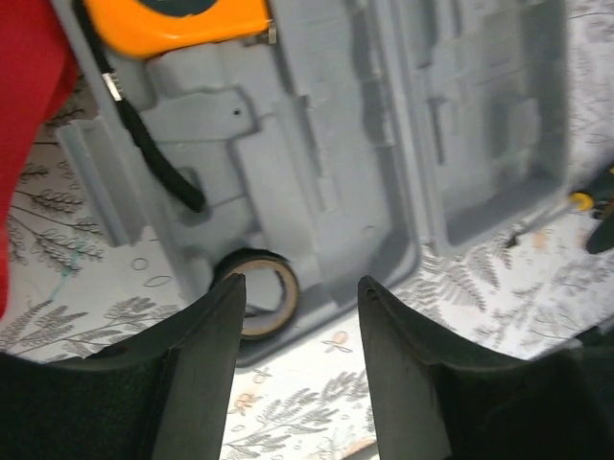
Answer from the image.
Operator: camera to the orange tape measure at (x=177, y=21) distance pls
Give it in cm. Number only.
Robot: 12.7
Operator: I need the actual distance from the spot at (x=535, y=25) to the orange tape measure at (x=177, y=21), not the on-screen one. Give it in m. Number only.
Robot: 0.210
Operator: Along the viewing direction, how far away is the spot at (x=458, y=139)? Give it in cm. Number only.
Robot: 21.8
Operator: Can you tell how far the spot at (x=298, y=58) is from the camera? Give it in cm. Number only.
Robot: 15.6
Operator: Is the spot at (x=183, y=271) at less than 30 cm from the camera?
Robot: Yep
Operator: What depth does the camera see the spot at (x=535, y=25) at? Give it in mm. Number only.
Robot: 221
